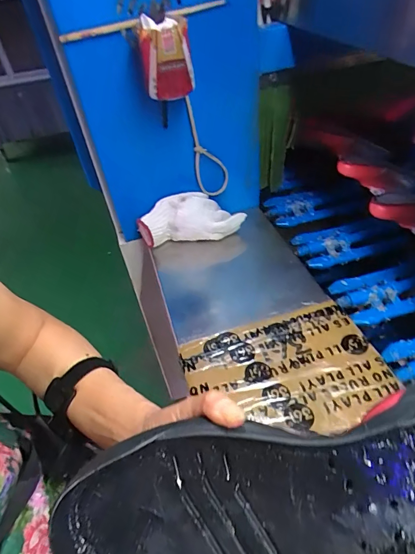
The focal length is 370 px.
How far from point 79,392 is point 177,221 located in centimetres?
37.9

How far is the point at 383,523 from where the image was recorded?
0.22 metres

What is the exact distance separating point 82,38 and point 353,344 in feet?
1.80

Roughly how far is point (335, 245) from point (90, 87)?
483mm

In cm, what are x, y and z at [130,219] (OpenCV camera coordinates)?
(-14.1, -10.6, 68.1)

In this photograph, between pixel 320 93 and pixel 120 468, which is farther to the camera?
pixel 320 93

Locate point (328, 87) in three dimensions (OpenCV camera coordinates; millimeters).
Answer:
(264, -413, 811)

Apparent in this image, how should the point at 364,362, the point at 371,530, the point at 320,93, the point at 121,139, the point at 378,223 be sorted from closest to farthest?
the point at 371,530 → the point at 364,362 → the point at 121,139 → the point at 378,223 → the point at 320,93

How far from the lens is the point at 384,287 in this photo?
59.8 centimetres

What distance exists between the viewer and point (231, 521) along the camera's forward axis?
0.24 metres

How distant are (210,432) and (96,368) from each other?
6.94 inches

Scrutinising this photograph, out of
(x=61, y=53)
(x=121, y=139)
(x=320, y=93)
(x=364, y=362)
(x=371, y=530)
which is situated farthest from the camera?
(x=320, y=93)

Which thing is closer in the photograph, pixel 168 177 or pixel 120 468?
pixel 120 468

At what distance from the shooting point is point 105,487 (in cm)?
23.8

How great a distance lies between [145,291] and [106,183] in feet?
0.89

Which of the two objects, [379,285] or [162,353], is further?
[162,353]

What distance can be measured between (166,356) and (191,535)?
0.69m

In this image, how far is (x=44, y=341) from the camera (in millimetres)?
395

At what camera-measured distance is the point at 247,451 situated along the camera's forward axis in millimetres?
237

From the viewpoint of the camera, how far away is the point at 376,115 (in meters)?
0.93

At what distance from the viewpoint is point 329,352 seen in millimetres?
486

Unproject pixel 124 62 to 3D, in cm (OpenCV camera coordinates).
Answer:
(-11.8, -30.6, 52.9)

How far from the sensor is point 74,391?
35.8 cm
